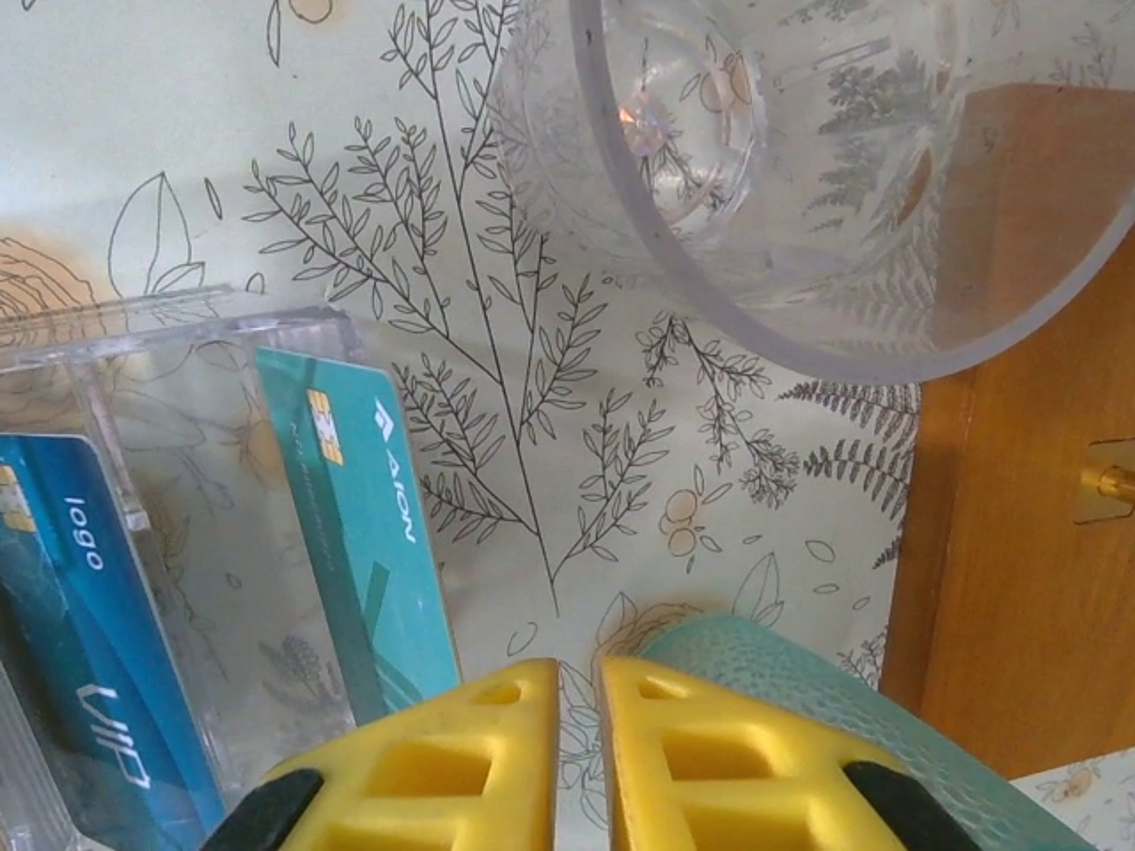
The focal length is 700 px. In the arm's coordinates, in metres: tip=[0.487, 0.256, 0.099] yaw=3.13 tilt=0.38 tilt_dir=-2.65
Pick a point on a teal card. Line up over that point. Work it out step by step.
Teal card: pixel (337, 412)
Going straight down, the gripper lands at: (466, 495)
Error right in the picture ≈ -0.027 m
Error up in the picture ≈ 0.033 m
Picture right, in the arm's axes = (cos(yaw), sin(yaw)) = (cos(3.13), sin(3.13)) = (-1.000, 0.012)
Picture up, in the arm's axes = (-sin(yaw), cos(yaw)) = (-0.012, -1.000)
Move = error right × picture right + error up × picture up = -0.027 × (-1.000, 0.012) + 0.033 × (-0.012, -1.000) = (0.027, -0.033) m
Target = tip + move = (0.487, 0.256) + (0.027, -0.033) = (0.514, 0.223) m
Length of the move = √(0.027² + (-0.033)²) = 0.043 m
Lined up before the move (within 0.02 m)? 0.043 ≥ 0.02, so no
